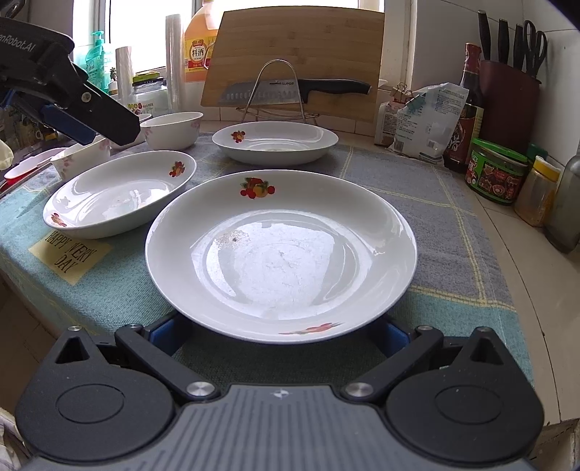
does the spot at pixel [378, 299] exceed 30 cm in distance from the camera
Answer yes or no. No.
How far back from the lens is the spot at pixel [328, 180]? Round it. 23 cm.
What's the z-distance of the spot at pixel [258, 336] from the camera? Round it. 10 cm.
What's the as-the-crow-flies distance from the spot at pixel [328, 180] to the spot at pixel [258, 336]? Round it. 17 cm.
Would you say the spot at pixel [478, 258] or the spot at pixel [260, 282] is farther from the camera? The spot at pixel [478, 258].
